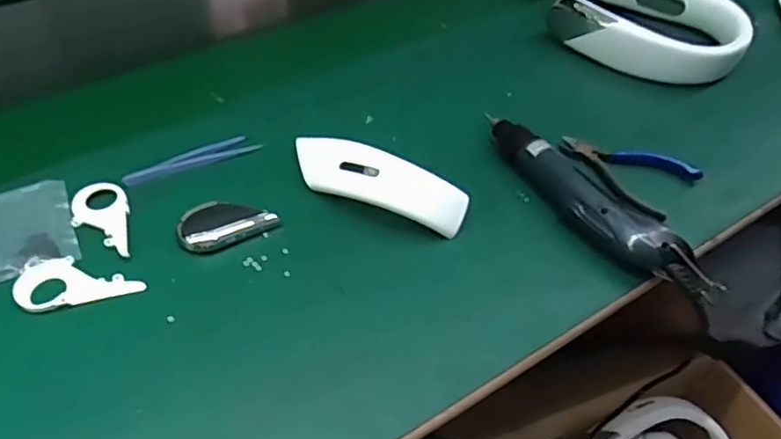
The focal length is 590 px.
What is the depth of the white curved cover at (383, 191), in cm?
51.8
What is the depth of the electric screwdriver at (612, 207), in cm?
51.2
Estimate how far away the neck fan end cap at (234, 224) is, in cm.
50.6
